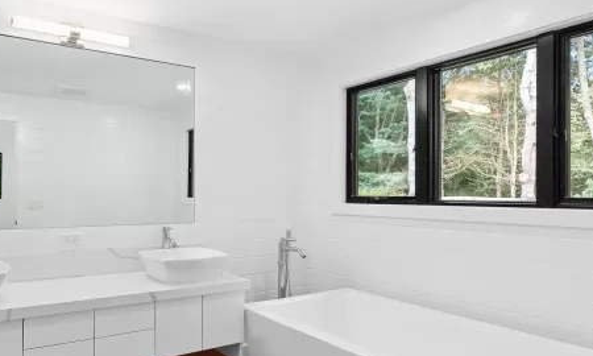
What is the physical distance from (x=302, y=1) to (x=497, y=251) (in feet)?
6.13

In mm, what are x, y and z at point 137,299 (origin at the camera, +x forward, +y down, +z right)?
(2358, 665, -868)

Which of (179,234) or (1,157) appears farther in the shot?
(179,234)

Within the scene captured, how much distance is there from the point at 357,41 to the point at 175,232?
198 cm

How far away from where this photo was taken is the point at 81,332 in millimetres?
2172

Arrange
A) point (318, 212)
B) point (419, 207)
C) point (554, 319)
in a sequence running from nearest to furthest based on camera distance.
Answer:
point (554, 319)
point (419, 207)
point (318, 212)

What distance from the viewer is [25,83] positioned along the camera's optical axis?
2.67 meters

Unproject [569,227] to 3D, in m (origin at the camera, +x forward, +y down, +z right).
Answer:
(2.41, 0.25, 1.33)

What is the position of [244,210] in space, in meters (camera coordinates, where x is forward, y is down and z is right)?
(3.57, 0.26, -0.43)

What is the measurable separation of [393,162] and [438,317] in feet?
3.99

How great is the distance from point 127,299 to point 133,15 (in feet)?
6.11

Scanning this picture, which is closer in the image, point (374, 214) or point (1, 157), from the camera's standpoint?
point (1, 157)

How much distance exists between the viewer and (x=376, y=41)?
3.43 metres

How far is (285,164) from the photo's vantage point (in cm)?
386

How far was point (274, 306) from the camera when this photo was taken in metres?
2.80

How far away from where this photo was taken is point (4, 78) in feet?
8.50

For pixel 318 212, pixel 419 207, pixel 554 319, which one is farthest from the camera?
pixel 318 212

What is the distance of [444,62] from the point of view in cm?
313

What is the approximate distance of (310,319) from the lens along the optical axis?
9.84 feet

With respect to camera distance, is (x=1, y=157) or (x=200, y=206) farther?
(x=200, y=206)

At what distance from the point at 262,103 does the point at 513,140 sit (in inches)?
71.2

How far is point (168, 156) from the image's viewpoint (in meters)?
3.21

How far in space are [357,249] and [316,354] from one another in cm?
133
